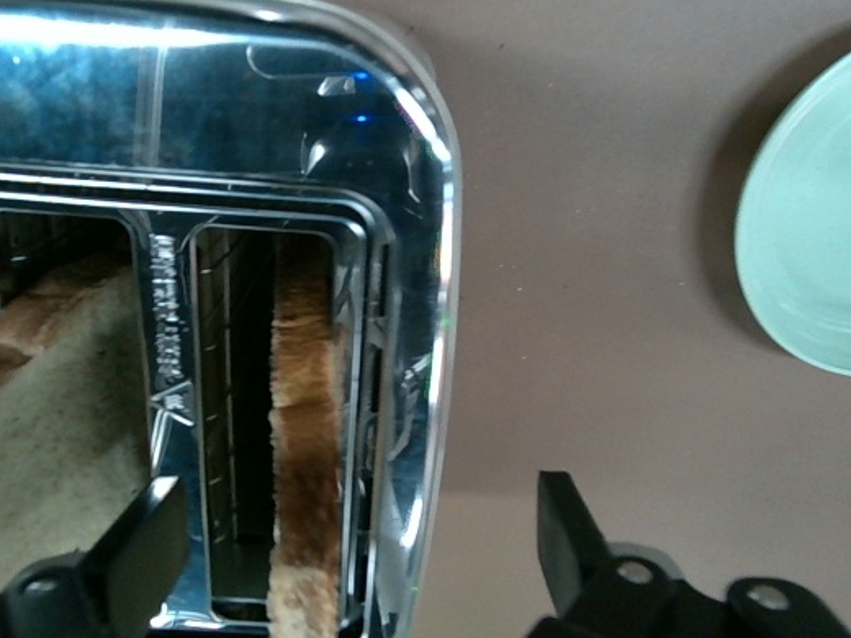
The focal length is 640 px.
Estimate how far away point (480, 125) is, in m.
0.330
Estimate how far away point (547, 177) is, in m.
0.340
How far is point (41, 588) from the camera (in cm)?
10.4
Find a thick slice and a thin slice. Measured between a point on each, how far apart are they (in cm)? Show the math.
Thick slice: pixel (25, 426), depth: about 15.3 cm
Thin slice: pixel (305, 444), depth: about 15.2 cm
Gap across the image: about 6.9 cm
Depth gap = 15.3 - 15.2 = 0.1 cm
Total distance = sqrt(gap across the image^2 + depth gap^2) = sqrt(6.9^2 + 0.1^2) = 6.9 cm
